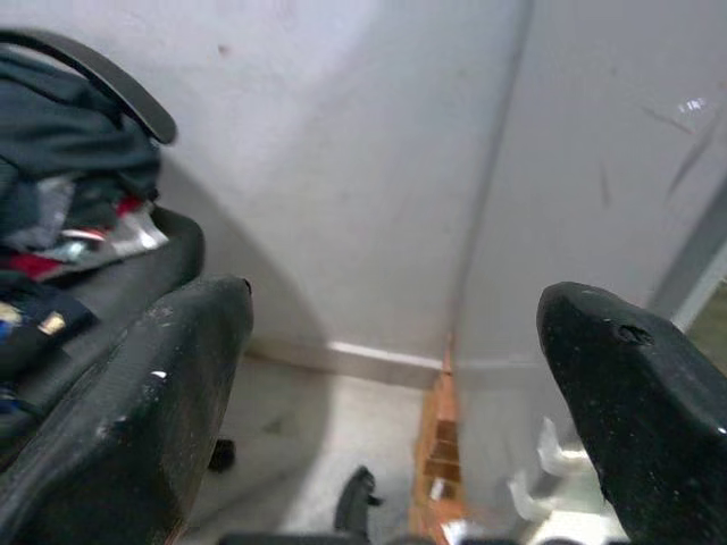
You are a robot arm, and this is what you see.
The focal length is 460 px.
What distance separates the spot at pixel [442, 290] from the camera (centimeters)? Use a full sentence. From the viewpoint of this photo, the spot at pixel [442, 290] is 83 centimeters away.
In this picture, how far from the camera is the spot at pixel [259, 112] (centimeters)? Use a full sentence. The spot at pixel [259, 112] appears at a camera distance of 69 centimeters.
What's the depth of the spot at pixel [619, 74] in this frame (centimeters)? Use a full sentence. The spot at pixel [619, 74] lies at roughly 29 centimeters from the camera.
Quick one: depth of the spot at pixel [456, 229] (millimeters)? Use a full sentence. Measured from the camera, the spot at pixel [456, 229] is 765 millimeters away.
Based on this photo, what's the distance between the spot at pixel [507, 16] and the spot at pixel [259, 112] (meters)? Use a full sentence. A straight line from the spot at pixel [507, 16] to the spot at pixel [259, 112] would be 0.37 meters long.
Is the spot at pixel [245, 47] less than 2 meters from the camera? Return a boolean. true
